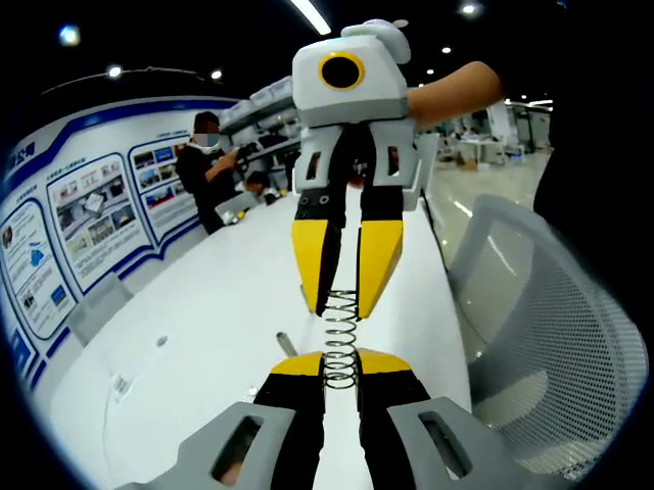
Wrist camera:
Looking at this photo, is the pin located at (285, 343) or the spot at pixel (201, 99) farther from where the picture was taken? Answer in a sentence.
The spot at pixel (201, 99) is deeper.

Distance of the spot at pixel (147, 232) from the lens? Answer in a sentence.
I'd estimate 1.60 m.

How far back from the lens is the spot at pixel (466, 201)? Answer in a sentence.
The spot at pixel (466, 201) sits about 2.65 m away.

